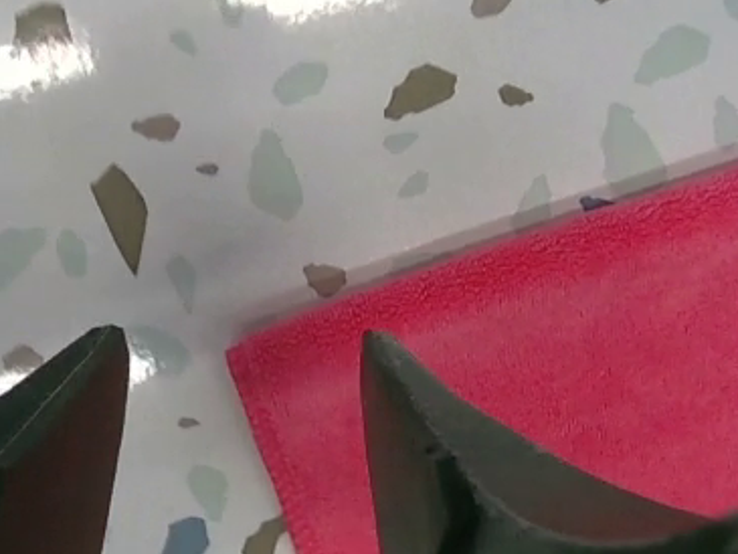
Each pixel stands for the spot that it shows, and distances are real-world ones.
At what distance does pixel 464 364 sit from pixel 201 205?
0.08 meters

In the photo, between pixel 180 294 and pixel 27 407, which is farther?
pixel 180 294

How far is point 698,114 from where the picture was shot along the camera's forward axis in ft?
0.68

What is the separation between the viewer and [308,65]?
18.6cm

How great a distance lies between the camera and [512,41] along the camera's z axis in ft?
0.64

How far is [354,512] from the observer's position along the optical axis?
0.22 meters

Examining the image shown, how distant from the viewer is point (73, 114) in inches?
7.03

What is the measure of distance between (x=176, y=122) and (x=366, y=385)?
3.32 inches

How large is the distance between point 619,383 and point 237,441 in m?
0.10

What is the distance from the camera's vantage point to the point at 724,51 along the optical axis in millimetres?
204

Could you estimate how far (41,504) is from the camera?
9.2 cm

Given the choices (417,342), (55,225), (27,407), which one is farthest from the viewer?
(417,342)

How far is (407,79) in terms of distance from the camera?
0.19 m

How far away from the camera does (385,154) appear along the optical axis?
7.69 inches

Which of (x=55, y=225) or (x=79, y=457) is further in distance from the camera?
(x=55, y=225)

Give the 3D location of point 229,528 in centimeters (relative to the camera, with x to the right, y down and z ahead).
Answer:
(-3.8, 6.8, 21.6)

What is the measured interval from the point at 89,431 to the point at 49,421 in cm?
2.1

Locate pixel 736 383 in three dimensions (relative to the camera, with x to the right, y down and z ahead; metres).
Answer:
(0.098, 0.028, 0.226)

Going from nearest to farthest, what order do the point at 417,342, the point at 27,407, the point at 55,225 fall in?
1. the point at 27,407
2. the point at 55,225
3. the point at 417,342

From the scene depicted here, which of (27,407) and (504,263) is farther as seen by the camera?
(504,263)

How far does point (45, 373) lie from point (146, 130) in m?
0.09

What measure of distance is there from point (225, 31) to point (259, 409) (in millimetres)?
96

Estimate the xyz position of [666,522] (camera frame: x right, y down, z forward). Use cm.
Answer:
(2.4, 2.0, 6.9)
